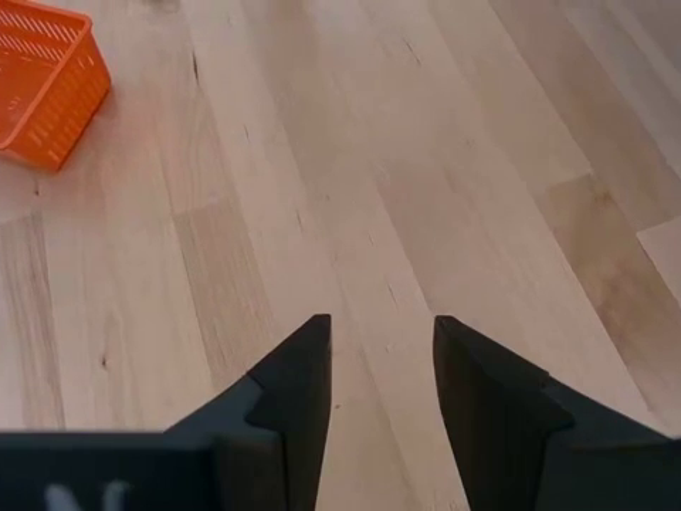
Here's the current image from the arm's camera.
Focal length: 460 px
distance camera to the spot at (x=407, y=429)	26.4 cm
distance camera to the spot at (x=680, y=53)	33.3 cm
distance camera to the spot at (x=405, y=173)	32.0 cm
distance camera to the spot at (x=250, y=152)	33.7 cm
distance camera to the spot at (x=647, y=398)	25.4 cm
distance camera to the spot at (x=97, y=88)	34.8 cm
